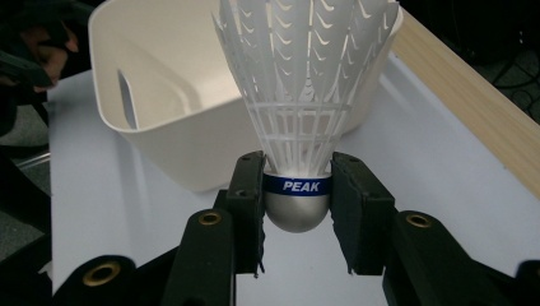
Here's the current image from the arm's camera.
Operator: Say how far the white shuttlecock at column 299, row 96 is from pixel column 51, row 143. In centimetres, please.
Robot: The actual distance between the white shuttlecock at column 299, row 96 and pixel column 51, row 143 is close to 43.5 cm.
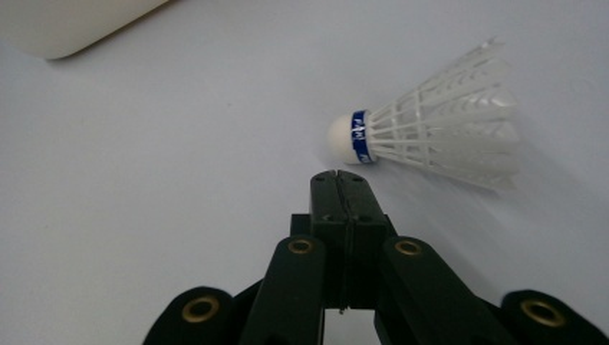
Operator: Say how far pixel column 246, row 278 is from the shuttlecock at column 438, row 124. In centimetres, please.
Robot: The actual distance between pixel column 246, row 278 and the shuttlecock at column 438, row 124 is close to 11.0 cm.
